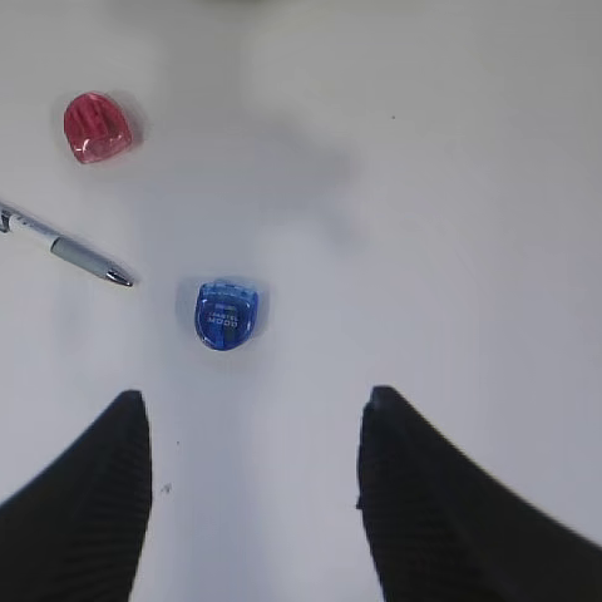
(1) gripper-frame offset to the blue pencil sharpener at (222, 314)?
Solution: left by 0.013 metres, down by 0.101 metres, forward by 0.229 metres
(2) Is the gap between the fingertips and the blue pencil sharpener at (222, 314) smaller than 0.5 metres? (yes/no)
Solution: yes
